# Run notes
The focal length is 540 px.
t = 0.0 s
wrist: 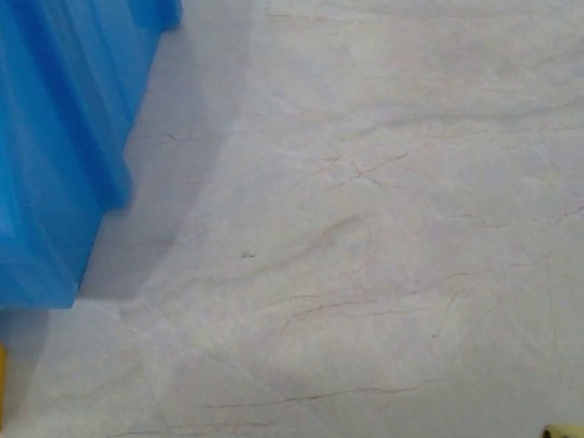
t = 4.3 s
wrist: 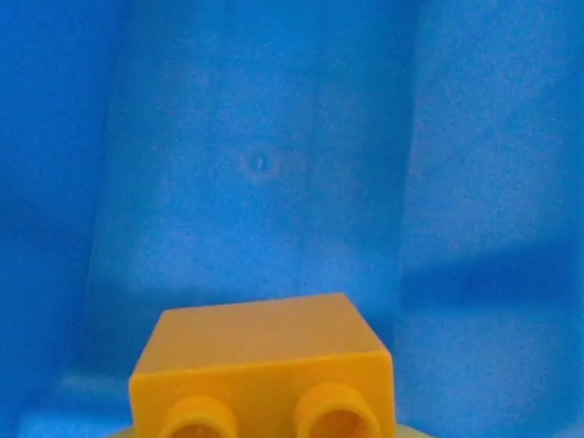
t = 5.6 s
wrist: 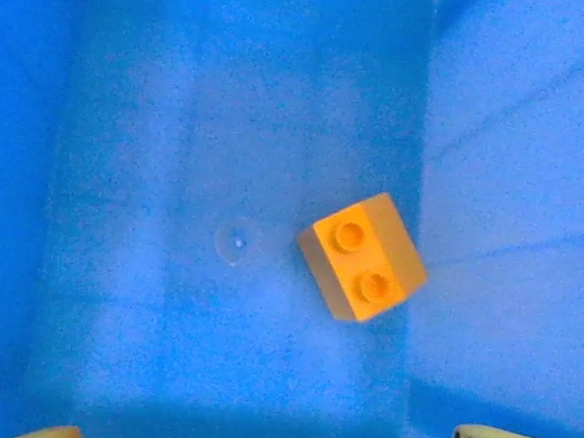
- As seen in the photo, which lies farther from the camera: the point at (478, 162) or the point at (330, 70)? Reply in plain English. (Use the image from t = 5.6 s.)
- The point at (330, 70) lies farther out.
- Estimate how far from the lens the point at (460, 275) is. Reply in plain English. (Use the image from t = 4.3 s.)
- I'd say 17.6 centimetres.
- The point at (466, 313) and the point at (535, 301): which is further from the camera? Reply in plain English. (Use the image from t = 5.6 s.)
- Probably the point at (466, 313).
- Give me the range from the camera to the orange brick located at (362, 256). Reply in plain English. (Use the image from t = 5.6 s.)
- It's roughly 15.7 centimetres from the lens.
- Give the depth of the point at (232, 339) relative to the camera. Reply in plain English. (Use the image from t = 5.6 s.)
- The point at (232, 339) sits about 17.4 centimetres away.
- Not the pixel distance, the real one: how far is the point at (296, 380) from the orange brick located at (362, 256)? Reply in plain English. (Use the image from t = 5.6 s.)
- The distance is about 5.0 centimetres.
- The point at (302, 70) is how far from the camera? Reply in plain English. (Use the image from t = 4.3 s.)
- Depth: 23.3 centimetres.
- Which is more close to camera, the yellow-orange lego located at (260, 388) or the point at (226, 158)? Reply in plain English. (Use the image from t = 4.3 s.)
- The yellow-orange lego located at (260, 388) is closer.
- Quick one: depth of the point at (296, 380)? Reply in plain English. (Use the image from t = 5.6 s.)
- It's 17.5 centimetres away.
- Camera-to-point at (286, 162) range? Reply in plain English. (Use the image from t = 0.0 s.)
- I'd say 22.9 centimetres.
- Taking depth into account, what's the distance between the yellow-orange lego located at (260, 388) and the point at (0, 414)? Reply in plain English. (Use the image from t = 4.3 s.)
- ~10.2 centimetres
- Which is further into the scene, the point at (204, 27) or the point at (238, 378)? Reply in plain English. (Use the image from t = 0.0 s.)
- The point at (204, 27) is further away.
